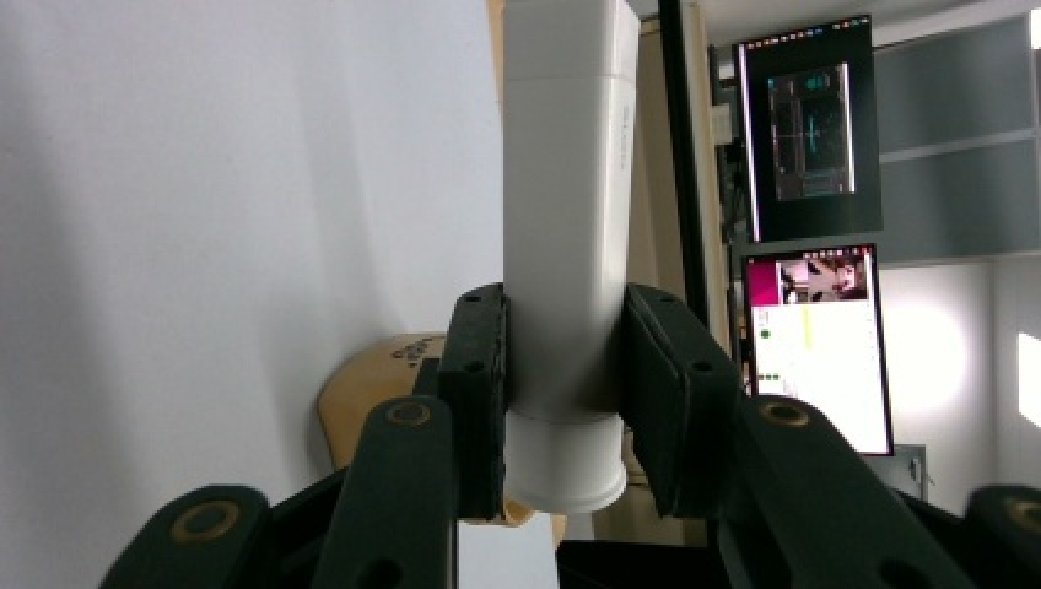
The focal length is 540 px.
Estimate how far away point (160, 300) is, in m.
0.153
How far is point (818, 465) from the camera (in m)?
0.059
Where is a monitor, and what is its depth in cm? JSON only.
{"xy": [811, 288], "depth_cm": 158.8}
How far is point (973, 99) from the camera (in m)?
1.599
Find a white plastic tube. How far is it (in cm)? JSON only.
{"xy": [568, 55], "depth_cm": 7.8}
